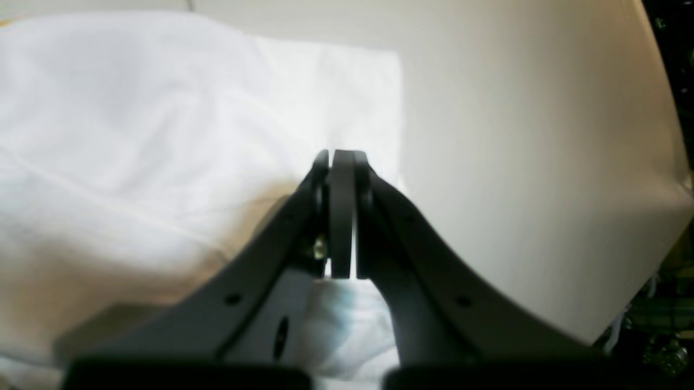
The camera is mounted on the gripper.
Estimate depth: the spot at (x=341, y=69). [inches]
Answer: Roughly 8.3 inches.
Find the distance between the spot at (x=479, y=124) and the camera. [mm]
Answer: Looks like 298 millimeters.
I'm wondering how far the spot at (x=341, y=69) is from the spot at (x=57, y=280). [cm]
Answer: Roughly 18.9 centimeters in a straight line.
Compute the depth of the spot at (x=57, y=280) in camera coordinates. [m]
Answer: Looks like 0.114 meters.
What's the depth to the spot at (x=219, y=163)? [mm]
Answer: Roughly 154 millimeters from the viewpoint.
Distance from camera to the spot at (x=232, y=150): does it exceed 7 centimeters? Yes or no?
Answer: yes
